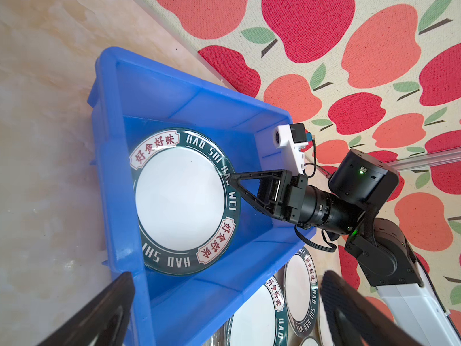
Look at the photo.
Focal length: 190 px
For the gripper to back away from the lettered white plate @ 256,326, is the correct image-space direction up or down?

up

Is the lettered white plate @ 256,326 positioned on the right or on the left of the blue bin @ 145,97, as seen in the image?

right

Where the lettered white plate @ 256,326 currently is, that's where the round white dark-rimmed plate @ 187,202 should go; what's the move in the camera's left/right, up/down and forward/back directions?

right by 11.1 cm, down by 22.2 cm and forward by 7.0 cm

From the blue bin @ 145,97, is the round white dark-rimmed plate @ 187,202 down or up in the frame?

down

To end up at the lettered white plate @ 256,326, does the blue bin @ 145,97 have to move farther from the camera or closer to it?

farther

